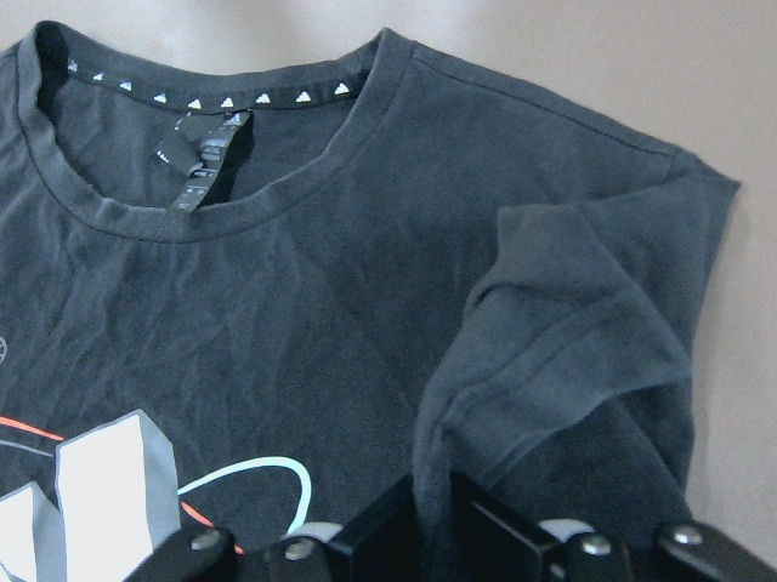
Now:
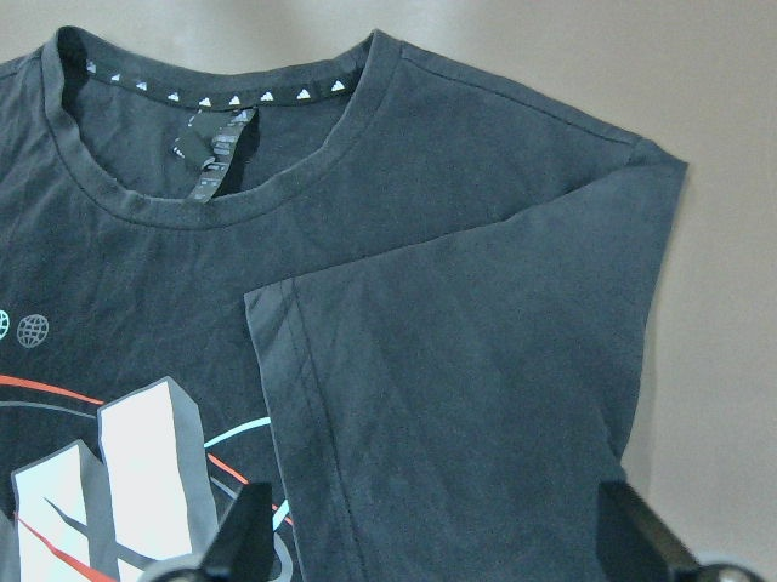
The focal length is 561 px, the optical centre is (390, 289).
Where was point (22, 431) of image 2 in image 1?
out of view
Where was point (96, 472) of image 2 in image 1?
[50, 520]
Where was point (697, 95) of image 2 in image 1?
[740, 104]
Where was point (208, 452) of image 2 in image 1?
[182, 501]
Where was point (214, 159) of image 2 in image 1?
[202, 165]
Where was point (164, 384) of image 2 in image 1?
[135, 419]
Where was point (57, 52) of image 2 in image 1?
[35, 49]
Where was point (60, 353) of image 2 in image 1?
[17, 380]
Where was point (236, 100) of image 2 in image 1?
[228, 102]
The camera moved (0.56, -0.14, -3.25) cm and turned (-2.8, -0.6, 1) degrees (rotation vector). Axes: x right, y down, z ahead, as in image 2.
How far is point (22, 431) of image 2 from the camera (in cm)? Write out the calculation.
Match in image 1: out of view, so can't triangulate
Depth ~ 27.2 cm
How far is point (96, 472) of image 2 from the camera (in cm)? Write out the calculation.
Match in image 1: (50, 520)
Lens distortion: small
Without the rotation = (50, 520) rotated by (2.8, 0.6, -1) degrees = (68, 493)
Parallax in x = 68 - 96 = -28 px
Pixels from centre = 68 - 390 = -322 px
Depth = (focal length * move right - pixels from centre * move ahead) / parallax = (561 * 0.56 - (-322) * (-3.25)) / (-28) = (314.16 - 1046.5) / (-28) = -732.34 / (-28) = 26.2 cm
